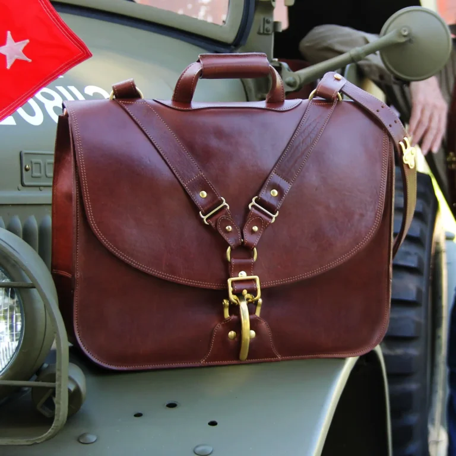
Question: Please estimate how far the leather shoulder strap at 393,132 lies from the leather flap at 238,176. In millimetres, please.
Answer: 217 mm

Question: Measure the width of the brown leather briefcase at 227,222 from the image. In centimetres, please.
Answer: 44.4 cm

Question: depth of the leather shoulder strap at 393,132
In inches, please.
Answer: 42.4 in

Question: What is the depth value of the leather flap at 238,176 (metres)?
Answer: 1.024 m

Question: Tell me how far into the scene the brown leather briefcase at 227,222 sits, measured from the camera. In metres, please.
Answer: 1.006 m

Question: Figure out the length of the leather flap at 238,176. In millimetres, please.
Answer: 375 mm

